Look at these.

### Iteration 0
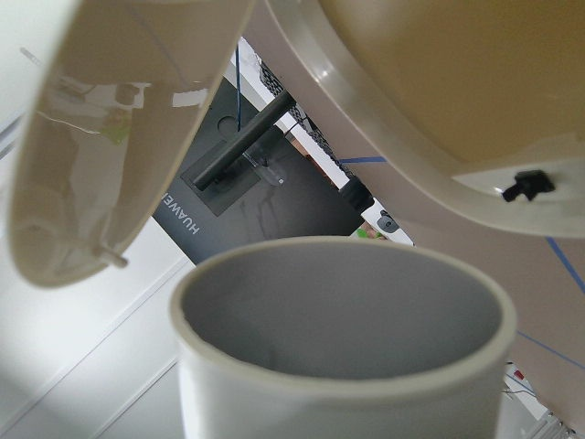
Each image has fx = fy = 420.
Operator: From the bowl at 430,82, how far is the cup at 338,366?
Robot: Close to 0.114 m.
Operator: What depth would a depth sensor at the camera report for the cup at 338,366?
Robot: 0.148 m or so.

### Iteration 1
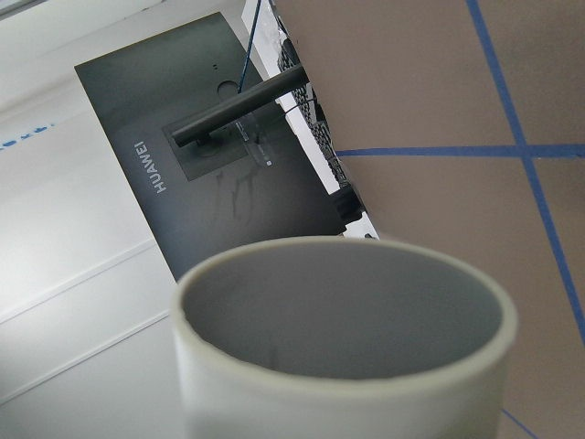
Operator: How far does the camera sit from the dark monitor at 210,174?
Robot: Its depth is about 0.776 m.
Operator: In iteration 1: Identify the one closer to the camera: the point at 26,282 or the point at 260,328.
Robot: The point at 260,328 is in front.
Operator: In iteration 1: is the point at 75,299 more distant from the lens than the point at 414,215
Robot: Yes.
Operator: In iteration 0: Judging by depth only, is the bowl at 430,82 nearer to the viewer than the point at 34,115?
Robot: No.
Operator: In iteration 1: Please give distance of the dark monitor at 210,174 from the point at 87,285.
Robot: About 2.036 m apart.
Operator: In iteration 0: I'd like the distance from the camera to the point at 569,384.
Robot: About 0.721 m.
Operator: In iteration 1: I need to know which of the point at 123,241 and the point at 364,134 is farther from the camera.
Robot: The point at 123,241.
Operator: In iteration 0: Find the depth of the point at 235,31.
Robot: Roughly 0.161 m from the viewpoint.
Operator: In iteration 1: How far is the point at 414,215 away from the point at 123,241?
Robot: approx 2.251 m
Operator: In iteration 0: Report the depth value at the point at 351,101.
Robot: Roughly 0.179 m from the viewpoint.
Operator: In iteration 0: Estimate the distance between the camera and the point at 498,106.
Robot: Roughly 0.153 m.
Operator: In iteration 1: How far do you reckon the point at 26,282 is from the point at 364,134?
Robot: About 2.465 m.
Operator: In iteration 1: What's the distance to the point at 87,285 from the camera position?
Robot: It's 2.456 m away.
